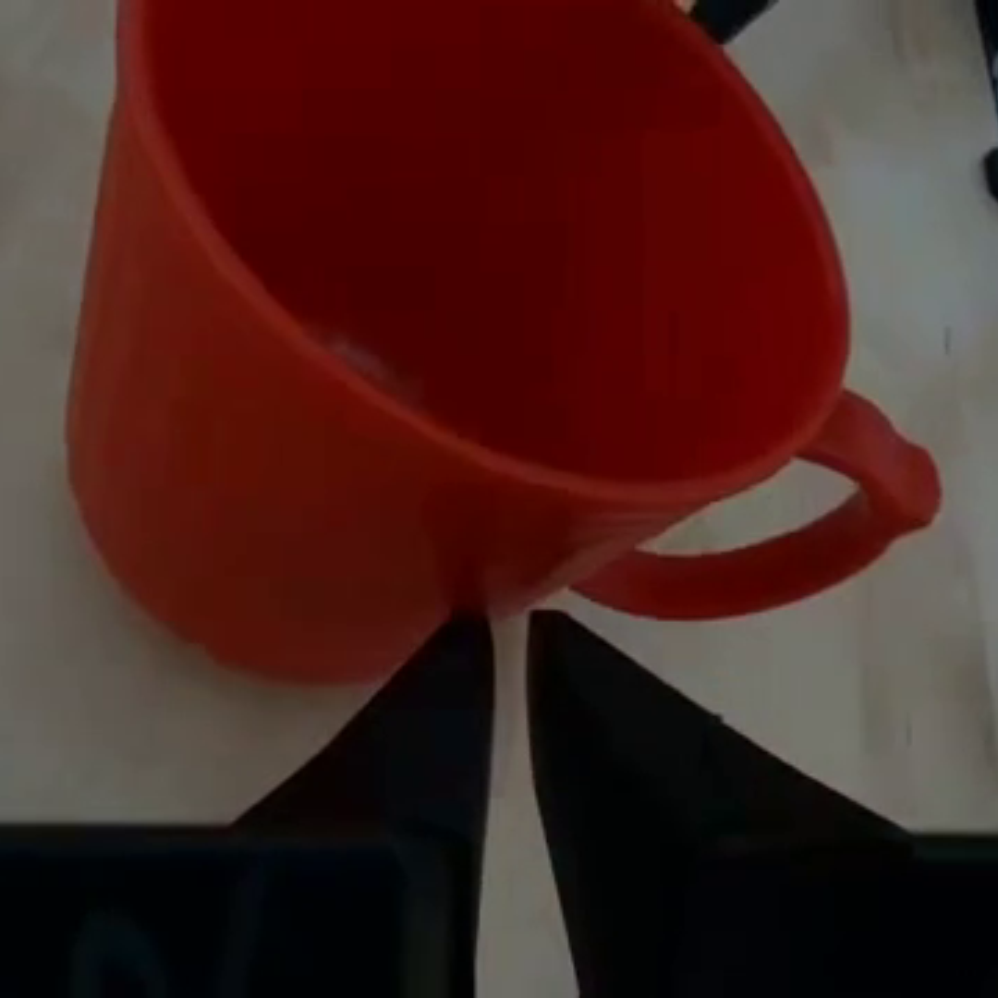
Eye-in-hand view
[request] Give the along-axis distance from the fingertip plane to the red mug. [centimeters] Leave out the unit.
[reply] 6.3
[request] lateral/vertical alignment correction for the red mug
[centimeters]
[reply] left 0.6, then up 3.2
